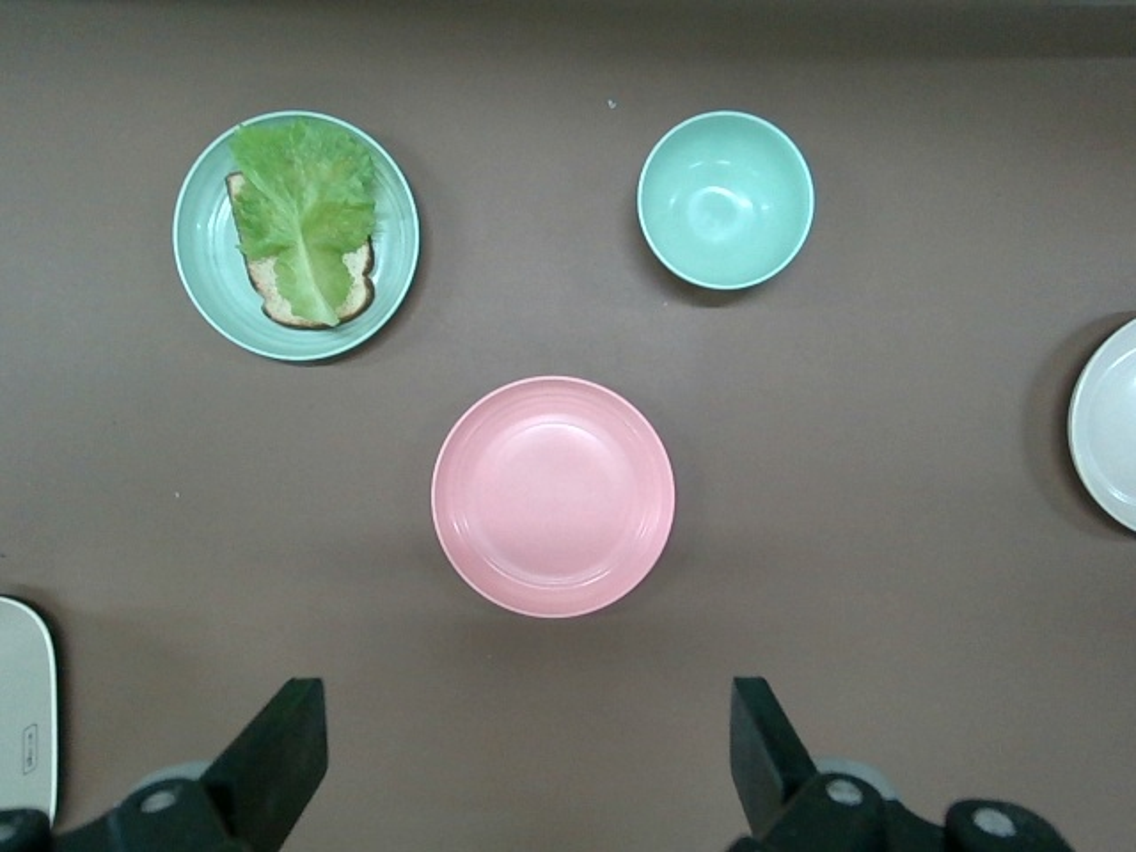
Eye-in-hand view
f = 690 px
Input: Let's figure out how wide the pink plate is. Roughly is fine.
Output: approximately 20 cm
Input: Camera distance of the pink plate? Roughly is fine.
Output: approximately 58 cm
